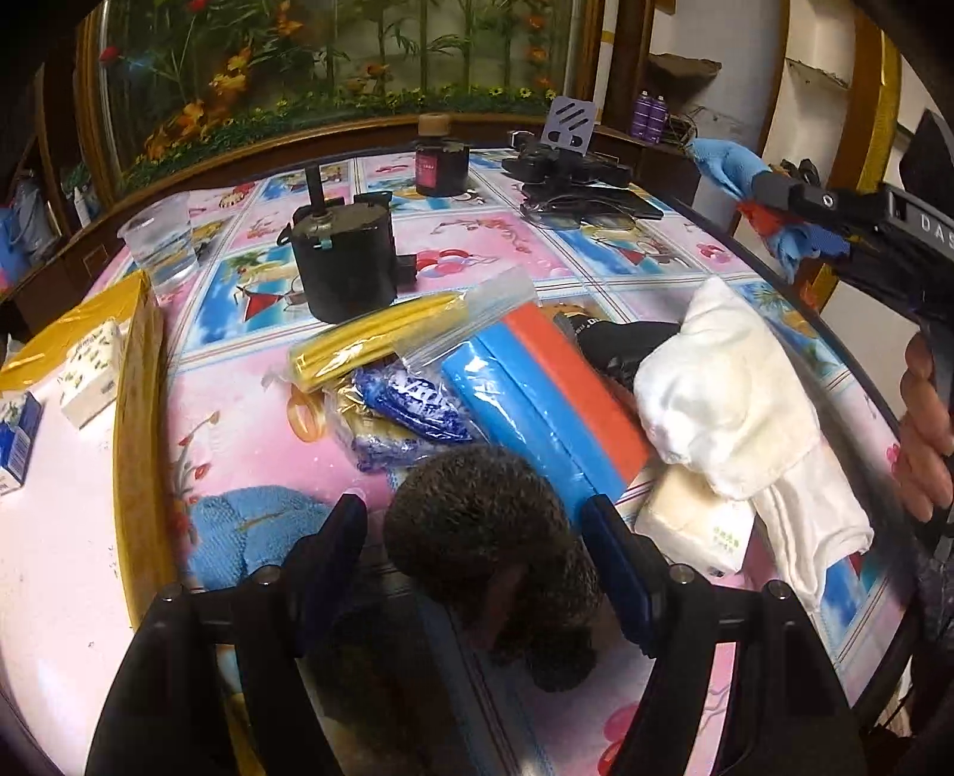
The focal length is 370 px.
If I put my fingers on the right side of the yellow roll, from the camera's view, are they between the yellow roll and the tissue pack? Yes
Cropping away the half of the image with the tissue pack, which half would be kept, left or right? Left
